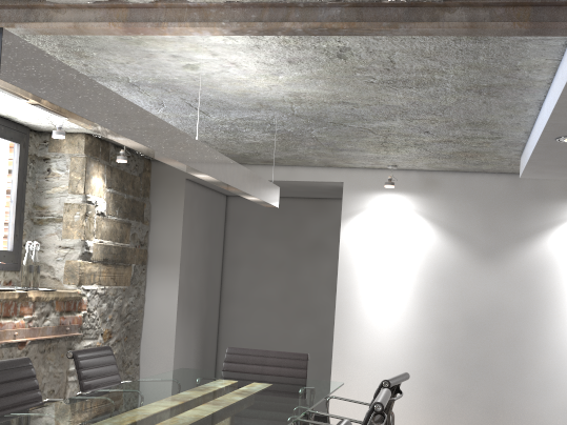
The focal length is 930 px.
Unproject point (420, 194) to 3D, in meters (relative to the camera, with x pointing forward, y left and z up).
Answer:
(7.25, -1.05, 0.14)

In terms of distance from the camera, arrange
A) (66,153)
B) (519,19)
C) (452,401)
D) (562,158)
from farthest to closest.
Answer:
(452,401) → (66,153) → (562,158) → (519,19)

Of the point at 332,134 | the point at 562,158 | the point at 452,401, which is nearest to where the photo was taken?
the point at 562,158

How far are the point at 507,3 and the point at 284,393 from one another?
207cm

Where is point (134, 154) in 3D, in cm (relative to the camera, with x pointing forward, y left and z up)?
(720, 116, 45)

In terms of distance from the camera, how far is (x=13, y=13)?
336 centimetres

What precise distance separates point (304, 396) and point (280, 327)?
4513 millimetres

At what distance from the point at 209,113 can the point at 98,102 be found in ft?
9.03

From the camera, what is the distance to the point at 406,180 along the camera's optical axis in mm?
7275

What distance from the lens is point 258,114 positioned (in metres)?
5.24

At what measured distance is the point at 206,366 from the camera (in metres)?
8.51

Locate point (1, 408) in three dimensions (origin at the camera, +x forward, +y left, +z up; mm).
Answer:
(3524, 1090, -757)

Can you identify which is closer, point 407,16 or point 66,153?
point 407,16

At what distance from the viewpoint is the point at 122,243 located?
7.04m

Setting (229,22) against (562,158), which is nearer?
(229,22)

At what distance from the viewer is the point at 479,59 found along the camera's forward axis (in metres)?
3.76

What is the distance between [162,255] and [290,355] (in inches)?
106

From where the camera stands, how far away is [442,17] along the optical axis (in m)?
3.07

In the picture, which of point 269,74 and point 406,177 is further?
point 406,177

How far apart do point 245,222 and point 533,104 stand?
4.63 metres

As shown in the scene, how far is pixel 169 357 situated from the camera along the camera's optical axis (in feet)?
24.6

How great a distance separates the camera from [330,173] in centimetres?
739

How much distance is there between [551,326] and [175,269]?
116 inches
